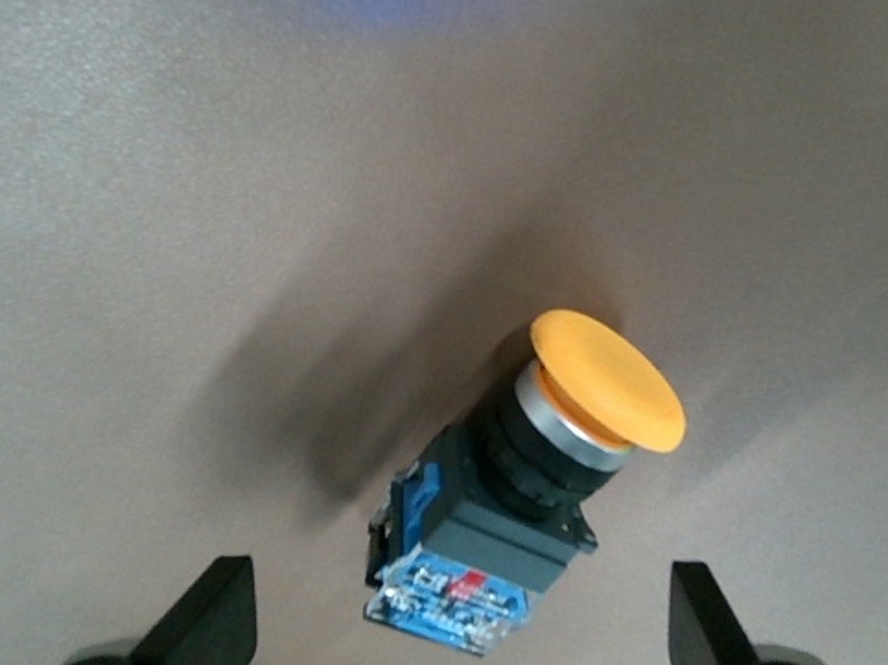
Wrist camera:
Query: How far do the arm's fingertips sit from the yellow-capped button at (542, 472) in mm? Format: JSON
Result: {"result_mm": 43}
